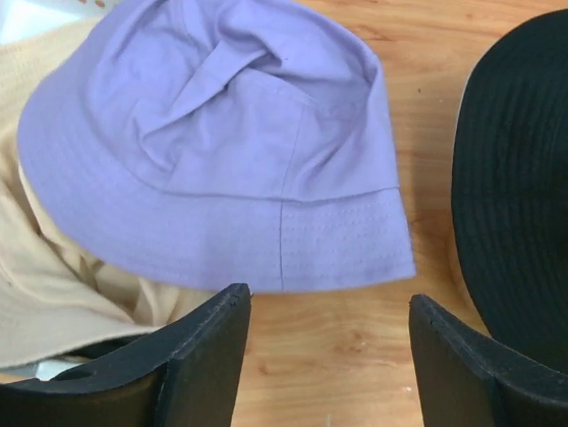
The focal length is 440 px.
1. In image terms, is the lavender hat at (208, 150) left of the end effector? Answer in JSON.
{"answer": true}
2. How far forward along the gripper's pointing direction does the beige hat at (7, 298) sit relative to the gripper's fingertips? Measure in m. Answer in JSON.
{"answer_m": 0.050}
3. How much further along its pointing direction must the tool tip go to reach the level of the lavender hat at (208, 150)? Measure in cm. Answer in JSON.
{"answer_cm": 11.9}
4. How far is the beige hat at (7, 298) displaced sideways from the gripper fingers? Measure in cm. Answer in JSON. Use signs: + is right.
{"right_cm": -18.4}
